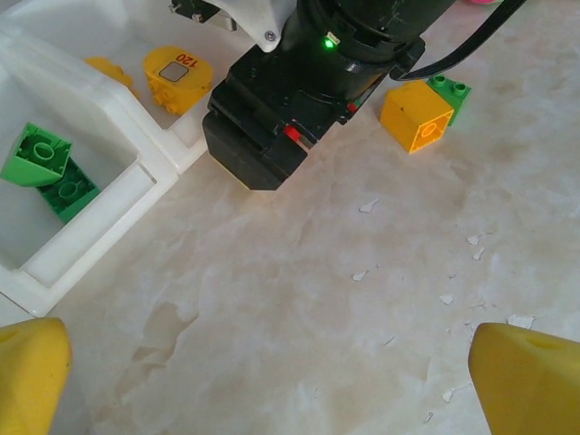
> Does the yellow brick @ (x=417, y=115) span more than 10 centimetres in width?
nope
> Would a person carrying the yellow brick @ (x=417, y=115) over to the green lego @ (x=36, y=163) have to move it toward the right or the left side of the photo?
left
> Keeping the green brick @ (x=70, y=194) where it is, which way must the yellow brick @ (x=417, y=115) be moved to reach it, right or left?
left
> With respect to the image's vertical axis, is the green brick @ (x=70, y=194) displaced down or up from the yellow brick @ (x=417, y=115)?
down
